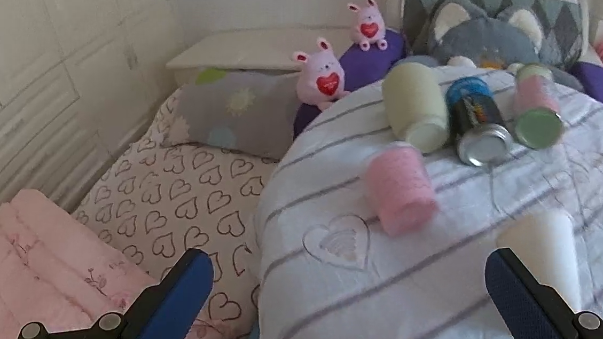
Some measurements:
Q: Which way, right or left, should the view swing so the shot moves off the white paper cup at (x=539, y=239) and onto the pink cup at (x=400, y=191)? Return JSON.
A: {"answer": "left"}
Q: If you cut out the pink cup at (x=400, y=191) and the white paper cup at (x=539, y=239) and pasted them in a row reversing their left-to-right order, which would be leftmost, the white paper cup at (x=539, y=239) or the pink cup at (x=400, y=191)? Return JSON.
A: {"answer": "the white paper cup"}
